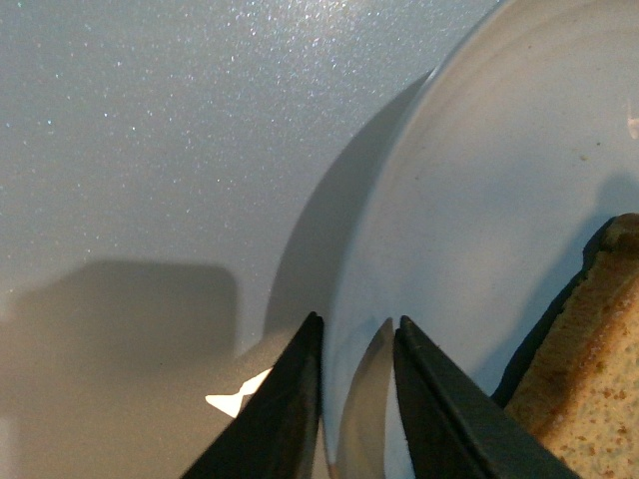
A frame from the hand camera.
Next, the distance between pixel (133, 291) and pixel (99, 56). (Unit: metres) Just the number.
0.051

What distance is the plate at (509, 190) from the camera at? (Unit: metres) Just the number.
0.105

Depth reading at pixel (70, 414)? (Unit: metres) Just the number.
0.093

